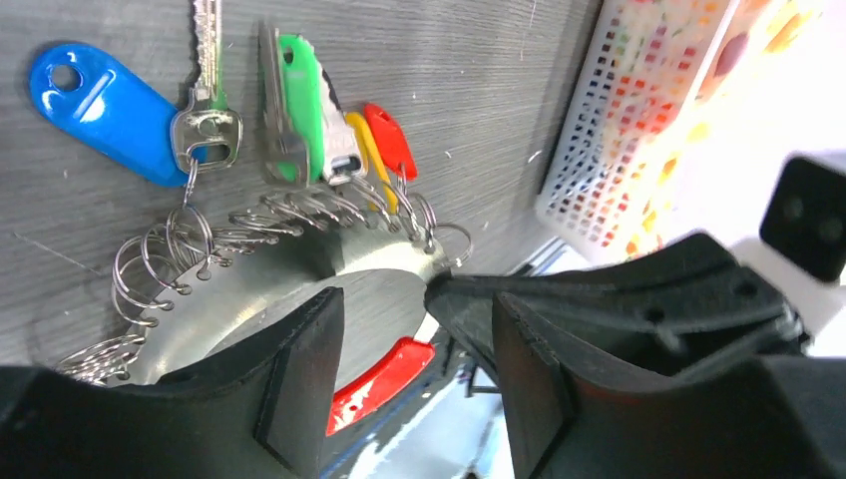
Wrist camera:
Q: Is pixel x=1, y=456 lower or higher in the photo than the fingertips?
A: In the photo, pixel x=1, y=456 appears lower than the fingertips.
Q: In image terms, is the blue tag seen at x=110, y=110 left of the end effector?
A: yes
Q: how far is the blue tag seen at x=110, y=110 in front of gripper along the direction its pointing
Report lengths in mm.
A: About 16 mm, forward only.
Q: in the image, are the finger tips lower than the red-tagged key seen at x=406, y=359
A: No.
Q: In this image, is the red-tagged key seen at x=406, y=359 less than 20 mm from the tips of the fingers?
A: no
